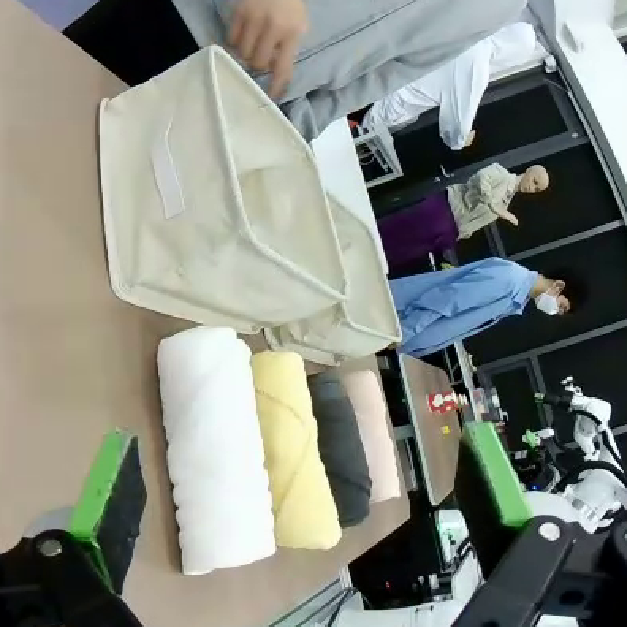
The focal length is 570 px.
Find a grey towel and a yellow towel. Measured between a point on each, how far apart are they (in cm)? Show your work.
Grey towel: pixel (341, 444), depth: about 72.6 cm
Yellow towel: pixel (301, 494), depth: about 57.2 cm
Offset across the image: about 5.5 cm
Depth offset = 72.6 - 57.2 = 15.4 cm
Distance = sqrt(offset across the image^2 + depth offset^2) = sqrt(5.5^2 + 15.4^2) = 16.4 cm
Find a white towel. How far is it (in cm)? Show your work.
Pixel: (206, 380)
Edge pixels: (168, 455), (262, 441)
Apparent span = sqrt((262 - 168)^2 + (455 - 441)^2) = 95 px
True span: about 8.3 cm
Depth = focal length * true span / apparent span = 570 * 8.3 / 95 = 49.8 cm
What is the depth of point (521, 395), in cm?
433.2
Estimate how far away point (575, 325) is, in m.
4.223
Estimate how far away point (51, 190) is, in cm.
44.7
